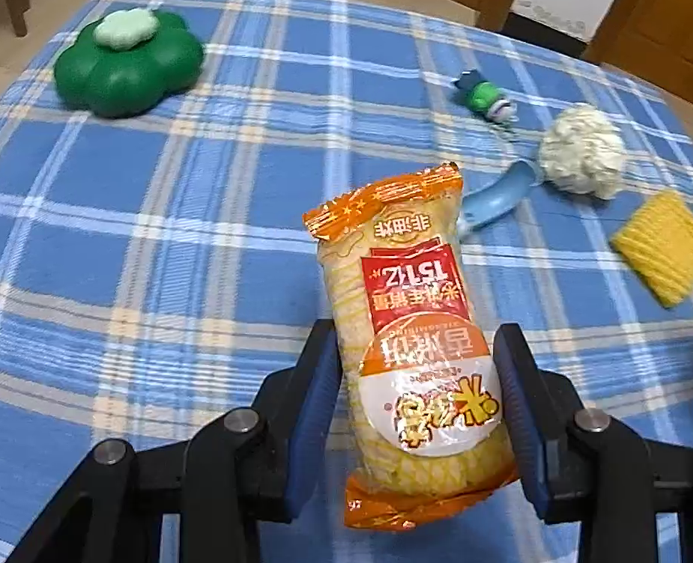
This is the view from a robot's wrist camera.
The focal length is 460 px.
[request] Which of these is closer to the viewer: the snack pack at (413, 312) or point (543, 43)?
A. the snack pack at (413, 312) B. point (543, 43)
[reply] A
[request] How far apart, point to point, are point (275, 498) and the snack pack at (413, 312)?
A. 18 mm B. 60 mm C. 33 mm D. 110 mm
[reply] B
[request] Depth to point (167, 234), please.
A. 195 mm B. 401 mm
[reply] A
[request] Distance of point (341, 498) from camera < 90 mm?
A. No B. Yes
[reply] A
[request] At what distance from the camera does point (638, 69) appear?
A. 2890 mm B. 1651 mm
[reply] B
[request] distance point (355, 357) and point (167, 234)
A. 57 mm B. 121 mm
[reply] B
[request] Which one is closer to the lens, point (275, 498) or point (160, 219), in this image?
A. point (160, 219) B. point (275, 498)
[reply] B
[request] Work out how far point (160, 219) is from point (341, 498).
A. 90 mm B. 58 mm C. 139 mm D. 38 mm
[reply] C
